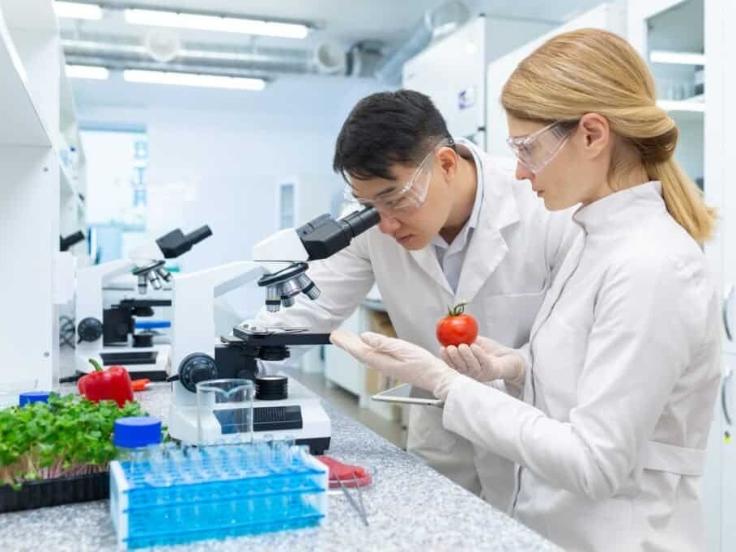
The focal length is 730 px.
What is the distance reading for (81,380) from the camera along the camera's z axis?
1678 mm

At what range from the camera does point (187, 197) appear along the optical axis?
28.3 feet

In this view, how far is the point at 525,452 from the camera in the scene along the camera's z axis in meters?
1.11

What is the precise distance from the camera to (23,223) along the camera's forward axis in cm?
183

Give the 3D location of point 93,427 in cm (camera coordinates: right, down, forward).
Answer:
(-43, 24, 115)

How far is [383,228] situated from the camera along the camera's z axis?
1.60 m

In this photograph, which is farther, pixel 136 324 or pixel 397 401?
pixel 136 324

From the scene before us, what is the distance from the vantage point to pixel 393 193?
1.51 m

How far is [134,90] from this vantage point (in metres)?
8.09

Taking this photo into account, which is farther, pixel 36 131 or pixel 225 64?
pixel 225 64

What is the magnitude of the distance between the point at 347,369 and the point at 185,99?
13.1 feet

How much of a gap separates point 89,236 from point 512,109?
5735 mm

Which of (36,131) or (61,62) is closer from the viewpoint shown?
(36,131)

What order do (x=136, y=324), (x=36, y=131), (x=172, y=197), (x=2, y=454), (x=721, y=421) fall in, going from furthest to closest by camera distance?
(x=172, y=197), (x=136, y=324), (x=721, y=421), (x=36, y=131), (x=2, y=454)

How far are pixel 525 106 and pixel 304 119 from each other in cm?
793

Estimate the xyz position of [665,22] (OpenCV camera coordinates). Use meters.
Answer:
(1.05, -0.89, 2.53)

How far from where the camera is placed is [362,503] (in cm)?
105

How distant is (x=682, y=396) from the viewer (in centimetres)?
113

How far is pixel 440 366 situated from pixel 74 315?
5.15 feet

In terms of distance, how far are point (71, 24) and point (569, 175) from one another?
6.15 m

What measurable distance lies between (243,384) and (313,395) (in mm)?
245

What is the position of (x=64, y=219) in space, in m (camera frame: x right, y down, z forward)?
(-1.45, -0.27, 3.49)

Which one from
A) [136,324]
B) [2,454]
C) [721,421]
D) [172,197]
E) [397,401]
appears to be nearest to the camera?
[2,454]
